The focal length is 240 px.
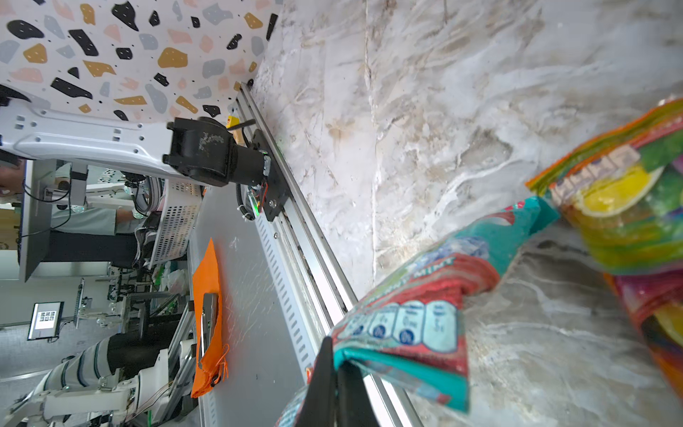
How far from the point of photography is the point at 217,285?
0.55 meters

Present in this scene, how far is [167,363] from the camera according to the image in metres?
0.75

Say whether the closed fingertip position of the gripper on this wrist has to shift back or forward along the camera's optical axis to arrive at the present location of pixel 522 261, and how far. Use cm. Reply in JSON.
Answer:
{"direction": "forward", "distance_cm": 6.6}

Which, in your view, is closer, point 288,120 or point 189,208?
point 288,120

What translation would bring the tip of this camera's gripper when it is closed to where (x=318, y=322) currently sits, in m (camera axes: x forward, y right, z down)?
(0.204, -0.023, 0.078)

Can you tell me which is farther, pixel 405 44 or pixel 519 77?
pixel 405 44

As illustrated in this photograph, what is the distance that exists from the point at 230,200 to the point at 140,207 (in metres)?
0.43

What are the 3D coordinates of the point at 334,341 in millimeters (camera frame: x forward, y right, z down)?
(86, -1, 43)

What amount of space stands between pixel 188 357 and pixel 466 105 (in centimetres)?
76.6

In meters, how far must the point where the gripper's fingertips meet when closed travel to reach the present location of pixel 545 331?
0.14

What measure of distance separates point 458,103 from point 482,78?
23mm

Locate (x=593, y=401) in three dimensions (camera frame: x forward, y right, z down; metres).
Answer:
(0.132, 0.142, 0.097)

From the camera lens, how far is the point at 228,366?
480 mm

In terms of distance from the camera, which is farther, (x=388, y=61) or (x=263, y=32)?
(x=263, y=32)

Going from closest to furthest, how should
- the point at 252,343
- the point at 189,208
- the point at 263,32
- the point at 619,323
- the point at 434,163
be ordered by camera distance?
1. the point at 619,323
2. the point at 434,163
3. the point at 252,343
4. the point at 263,32
5. the point at 189,208

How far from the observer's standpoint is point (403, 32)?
25.8 cm

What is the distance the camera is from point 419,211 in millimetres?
221

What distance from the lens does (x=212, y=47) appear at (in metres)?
0.55

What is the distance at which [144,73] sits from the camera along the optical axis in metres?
0.54

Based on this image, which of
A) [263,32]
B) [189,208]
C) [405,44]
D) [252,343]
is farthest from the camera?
[189,208]

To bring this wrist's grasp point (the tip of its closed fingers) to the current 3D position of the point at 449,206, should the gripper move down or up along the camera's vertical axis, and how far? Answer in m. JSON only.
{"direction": "up", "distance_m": 0.055}

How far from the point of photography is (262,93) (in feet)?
1.70

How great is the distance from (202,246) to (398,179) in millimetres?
663

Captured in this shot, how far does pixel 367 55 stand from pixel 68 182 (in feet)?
2.91

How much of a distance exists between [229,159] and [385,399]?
1.204 ft

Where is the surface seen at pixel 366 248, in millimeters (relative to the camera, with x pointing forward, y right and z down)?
(262, 33, 37)

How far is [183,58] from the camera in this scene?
545 mm
